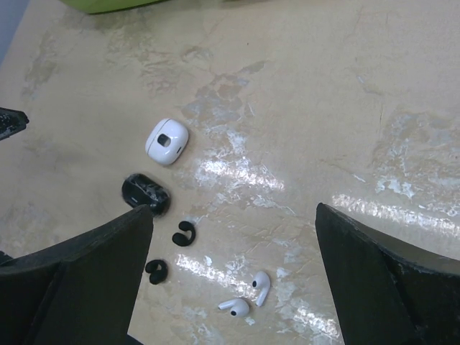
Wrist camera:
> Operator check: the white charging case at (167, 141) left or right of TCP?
Left
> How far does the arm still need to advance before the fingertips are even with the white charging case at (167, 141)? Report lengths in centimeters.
~15.4 centimeters
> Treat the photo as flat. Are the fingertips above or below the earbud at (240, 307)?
Above
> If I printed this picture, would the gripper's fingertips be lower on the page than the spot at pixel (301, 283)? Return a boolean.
False
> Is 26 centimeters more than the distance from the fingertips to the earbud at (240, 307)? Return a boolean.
True
